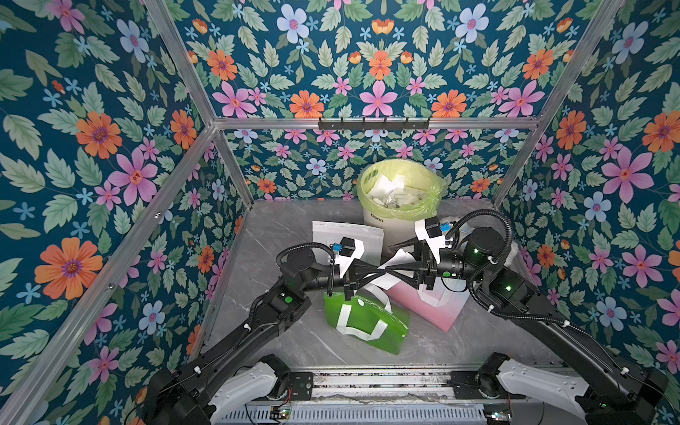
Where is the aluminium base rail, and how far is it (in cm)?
(366, 385), 76.4 cm
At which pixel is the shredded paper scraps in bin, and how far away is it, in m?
(394, 192), 1.018 m
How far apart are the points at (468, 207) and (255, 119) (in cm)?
96.9
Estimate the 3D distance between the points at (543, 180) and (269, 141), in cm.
105.3
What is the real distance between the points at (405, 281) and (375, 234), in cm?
30.3
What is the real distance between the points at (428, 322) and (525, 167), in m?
0.754
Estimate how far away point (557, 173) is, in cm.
89.2
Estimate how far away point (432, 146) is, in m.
1.049
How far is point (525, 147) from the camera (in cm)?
102.1
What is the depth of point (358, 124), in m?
0.934
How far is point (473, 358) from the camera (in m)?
0.804
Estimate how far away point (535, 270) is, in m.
1.027
